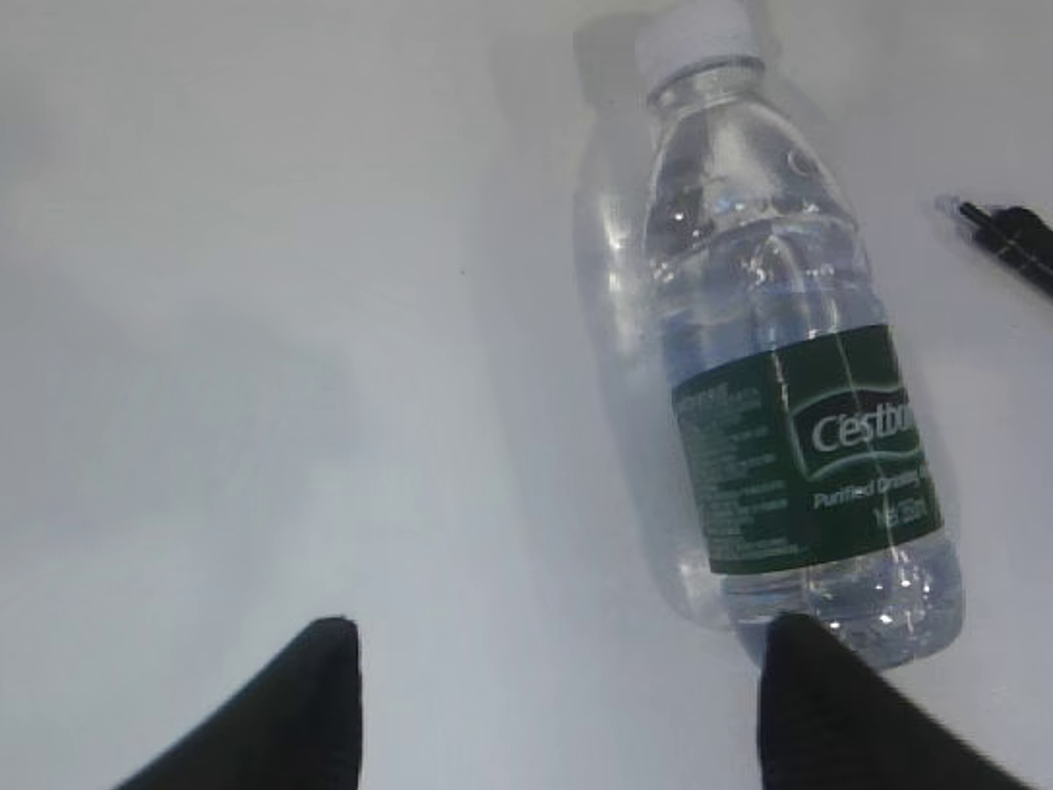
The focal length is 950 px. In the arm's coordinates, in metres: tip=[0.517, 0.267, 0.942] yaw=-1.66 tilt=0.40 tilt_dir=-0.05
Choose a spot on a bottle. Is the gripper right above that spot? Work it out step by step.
Bottle: at (810, 475)
Spot straight below the gripper: (559, 556)
Error right in the picture ~ 0.060 m
Error up in the picture ~ 0.026 m
Picture right, in the arm's axes = (cos(yaw), sin(yaw)) = (cos(-1.66), sin(-1.66)) = (-0.089, -0.996)
Picture up, in the arm's axes = (-sin(yaw), cos(yaw)) = (0.996, -0.089)
Move = error right * picture right + error up * picture up = 0.060 * (-0.089, -0.996) + 0.026 * (0.996, -0.089) = (0.021, -0.062) m
Goal = tip + move = (0.517, 0.267) + (0.021, -0.062) = (0.538, 0.205) m
Length of the move = sqrt(0.021**2 + (-0.062)**2) = 0.065 m
Lined up (within 0.02 m)? 0.065 >= 0.02, so no
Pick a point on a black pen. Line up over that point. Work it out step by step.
Black pen: at (1013, 233)
Spot straight below the gripper: (559, 556)
Error right in the picture ~ 0.132 m
Error up in the picture ~ 0.098 m
Picture right, in the arm's axes = (cos(yaw), sin(yaw)) = (cos(-1.66), sin(-1.66)) = (-0.089, -0.996)
Picture up, in the arm's axes = (-sin(yaw), cos(yaw)) = (0.996, -0.089)
Move = error right * picture right + error up * picture up = 0.132 * (-0.089, -0.996) + 0.098 * (0.996, -0.089) = (0.086, -0.140) m
Goal = tip + move = (0.517, 0.267) + (0.086, -0.140) = (0.603, 0.127) m
Length of the move = sqrt(0.086**2 + (-0.140)**2) = 0.164 m
Lined up already (within 0.02 m)? 0.164 >= 0.02, so no
